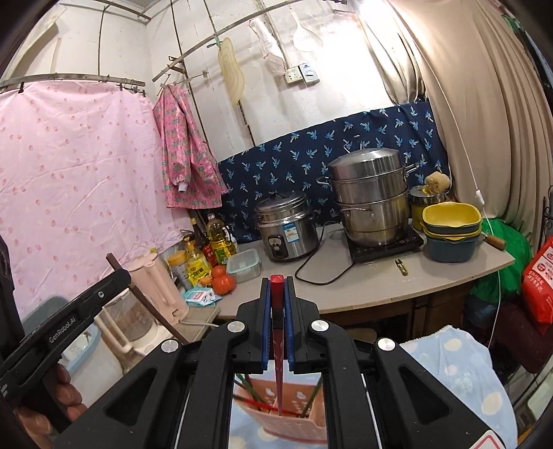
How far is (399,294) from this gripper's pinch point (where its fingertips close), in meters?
0.539

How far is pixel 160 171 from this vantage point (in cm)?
99.9

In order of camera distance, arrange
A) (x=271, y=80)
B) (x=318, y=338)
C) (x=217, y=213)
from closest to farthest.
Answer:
(x=318, y=338), (x=271, y=80), (x=217, y=213)

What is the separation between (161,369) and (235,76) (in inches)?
42.08

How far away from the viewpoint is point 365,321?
0.695m

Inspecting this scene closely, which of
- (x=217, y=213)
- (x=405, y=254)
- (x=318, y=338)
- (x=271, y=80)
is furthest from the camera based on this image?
(x=217, y=213)

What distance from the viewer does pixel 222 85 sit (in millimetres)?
1038

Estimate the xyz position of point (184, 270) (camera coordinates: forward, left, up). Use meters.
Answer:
(0.905, 0.427, -0.174)

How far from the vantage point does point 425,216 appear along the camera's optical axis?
0.595 meters

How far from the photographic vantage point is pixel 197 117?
1137 millimetres

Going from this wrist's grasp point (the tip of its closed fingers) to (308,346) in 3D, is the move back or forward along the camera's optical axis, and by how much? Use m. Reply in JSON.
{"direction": "back", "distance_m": 0.062}

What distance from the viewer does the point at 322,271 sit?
772 mm

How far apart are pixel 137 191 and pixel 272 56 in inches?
35.51

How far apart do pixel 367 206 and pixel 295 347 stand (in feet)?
2.190

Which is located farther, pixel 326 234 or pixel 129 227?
pixel 326 234

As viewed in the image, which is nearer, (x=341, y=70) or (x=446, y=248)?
(x=446, y=248)

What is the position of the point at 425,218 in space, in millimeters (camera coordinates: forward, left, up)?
(579, -480, 46)

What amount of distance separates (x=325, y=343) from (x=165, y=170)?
1.113m

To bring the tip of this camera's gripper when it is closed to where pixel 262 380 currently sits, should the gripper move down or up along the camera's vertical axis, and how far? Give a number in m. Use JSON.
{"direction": "down", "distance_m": 0.215}

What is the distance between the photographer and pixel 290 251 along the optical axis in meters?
0.886

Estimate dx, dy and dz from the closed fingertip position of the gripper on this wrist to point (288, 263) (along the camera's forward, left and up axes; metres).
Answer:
(0.786, -0.042, -0.097)

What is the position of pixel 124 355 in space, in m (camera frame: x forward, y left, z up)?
(0.468, 0.491, -0.397)

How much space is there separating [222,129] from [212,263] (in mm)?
781

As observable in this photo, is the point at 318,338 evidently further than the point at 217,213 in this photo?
No

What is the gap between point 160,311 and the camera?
619 millimetres

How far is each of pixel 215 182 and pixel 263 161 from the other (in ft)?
0.912

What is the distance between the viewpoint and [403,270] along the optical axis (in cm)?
60.3
